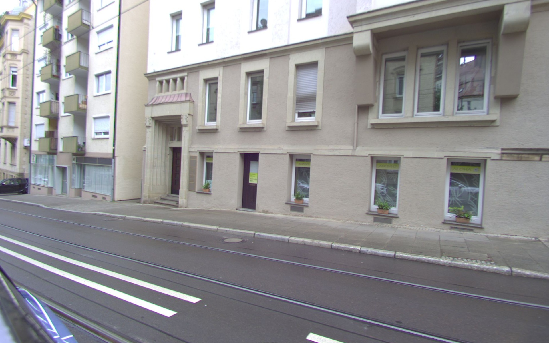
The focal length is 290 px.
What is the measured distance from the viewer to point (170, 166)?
14790mm

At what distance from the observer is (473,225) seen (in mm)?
7337

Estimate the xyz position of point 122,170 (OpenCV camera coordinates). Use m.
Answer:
(-8.66, -0.01, 16.74)

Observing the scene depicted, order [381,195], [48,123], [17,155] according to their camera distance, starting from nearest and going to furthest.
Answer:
[381,195], [48,123], [17,155]

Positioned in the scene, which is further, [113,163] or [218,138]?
[113,163]

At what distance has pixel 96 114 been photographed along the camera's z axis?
17.9m

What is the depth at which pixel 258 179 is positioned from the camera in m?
11.3

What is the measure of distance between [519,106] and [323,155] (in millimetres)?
5122

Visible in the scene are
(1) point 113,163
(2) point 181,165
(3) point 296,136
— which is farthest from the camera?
(1) point 113,163

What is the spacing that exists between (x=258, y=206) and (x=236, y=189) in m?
1.27

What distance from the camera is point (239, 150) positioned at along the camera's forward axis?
11.3 metres

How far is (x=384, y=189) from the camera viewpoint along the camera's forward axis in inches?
358

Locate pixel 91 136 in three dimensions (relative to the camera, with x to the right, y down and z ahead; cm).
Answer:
(-1135, -212, 1816)

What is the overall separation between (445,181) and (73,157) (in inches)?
866

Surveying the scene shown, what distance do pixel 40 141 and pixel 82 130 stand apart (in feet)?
15.4

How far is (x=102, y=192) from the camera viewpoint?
57.1 feet

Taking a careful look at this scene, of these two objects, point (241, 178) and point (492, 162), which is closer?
point (492, 162)

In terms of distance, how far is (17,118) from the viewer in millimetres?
27331

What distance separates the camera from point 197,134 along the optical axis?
12711 millimetres

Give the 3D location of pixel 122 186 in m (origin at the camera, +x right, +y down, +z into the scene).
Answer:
(-8.70, 0.94, 16.79)

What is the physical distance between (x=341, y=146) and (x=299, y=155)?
5.53 ft

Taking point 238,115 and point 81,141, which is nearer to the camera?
point 238,115

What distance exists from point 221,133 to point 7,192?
2398 cm
